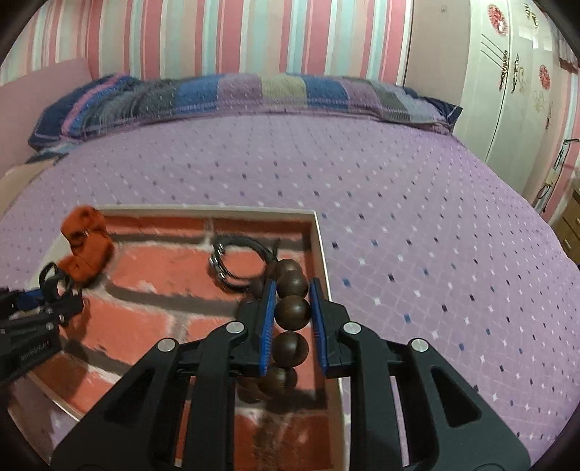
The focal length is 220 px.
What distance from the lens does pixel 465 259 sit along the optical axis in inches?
9.44

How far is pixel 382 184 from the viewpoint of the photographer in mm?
363

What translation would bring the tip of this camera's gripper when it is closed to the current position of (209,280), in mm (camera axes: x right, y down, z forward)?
(-77, 11, 70)

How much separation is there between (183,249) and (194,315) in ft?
0.268

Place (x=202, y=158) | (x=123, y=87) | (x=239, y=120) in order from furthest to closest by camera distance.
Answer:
(x=123, y=87) → (x=239, y=120) → (x=202, y=158)

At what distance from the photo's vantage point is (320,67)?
1114 millimetres

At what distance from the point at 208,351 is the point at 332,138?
1.846 feet

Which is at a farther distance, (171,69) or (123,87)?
(171,69)

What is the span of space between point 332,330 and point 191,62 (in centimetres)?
153.8

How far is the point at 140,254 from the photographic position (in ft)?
0.694

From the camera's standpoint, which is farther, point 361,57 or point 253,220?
point 361,57

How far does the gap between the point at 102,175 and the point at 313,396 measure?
55.3 centimetres

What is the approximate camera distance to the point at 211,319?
17.0 centimetres

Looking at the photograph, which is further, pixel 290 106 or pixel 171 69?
pixel 171 69

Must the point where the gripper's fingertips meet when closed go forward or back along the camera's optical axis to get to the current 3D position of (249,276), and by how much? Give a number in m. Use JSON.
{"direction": "forward", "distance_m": 0.077}

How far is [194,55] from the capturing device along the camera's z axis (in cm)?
96.2

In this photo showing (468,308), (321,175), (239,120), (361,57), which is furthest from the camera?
(361,57)

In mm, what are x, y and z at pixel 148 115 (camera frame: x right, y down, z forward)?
(-526, -430, 629)

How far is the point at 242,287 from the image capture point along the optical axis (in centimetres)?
19.4

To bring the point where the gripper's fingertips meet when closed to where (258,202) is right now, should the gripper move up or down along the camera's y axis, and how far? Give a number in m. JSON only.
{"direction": "up", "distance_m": 0.074}

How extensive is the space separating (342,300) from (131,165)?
19.36 inches

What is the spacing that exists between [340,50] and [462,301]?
1.479 metres

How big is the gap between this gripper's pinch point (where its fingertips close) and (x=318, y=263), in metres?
0.075

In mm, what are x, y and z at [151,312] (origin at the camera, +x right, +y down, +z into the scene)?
(-125, 74, 165)

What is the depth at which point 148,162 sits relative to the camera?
39.4cm

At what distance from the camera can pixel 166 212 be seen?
23.1cm

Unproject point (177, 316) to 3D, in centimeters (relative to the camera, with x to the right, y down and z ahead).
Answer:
(-9.7, 7.4, 16.7)
